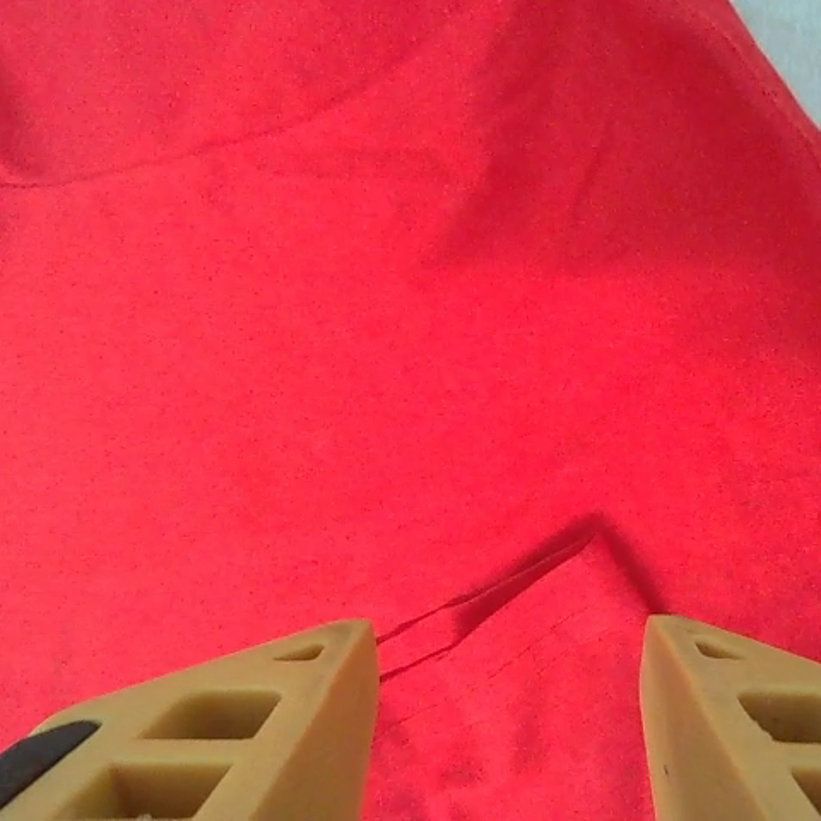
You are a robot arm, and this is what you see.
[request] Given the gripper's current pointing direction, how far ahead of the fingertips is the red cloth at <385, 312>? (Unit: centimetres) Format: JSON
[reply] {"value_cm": 9.0}
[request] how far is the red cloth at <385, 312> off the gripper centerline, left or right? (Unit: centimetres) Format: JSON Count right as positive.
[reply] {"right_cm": -3.1}
